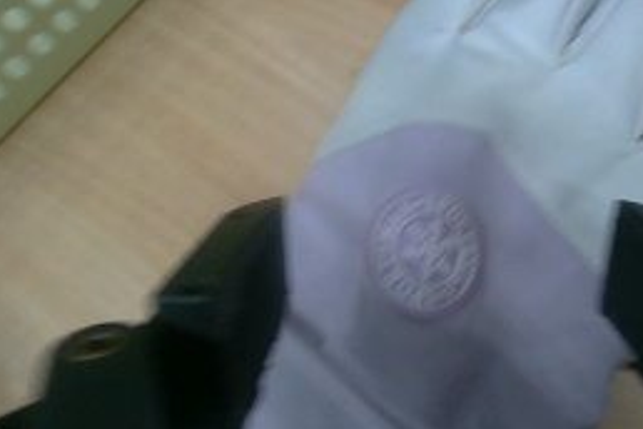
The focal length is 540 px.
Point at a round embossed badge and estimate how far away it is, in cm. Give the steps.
Location: (424, 243)
Opposite edges: (426, 193), (426, 315)
Size in pixels = 315 - 193 = 122 px
True size ≈ 2.8 cm
Depth = focal length * true size / size in pixels = 540 * 2.8 / 122 = 12.4 cm
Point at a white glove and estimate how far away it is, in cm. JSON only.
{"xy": [539, 108], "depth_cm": 13.9}
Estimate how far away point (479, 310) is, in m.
0.13
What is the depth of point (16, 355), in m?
0.21
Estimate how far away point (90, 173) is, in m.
0.24
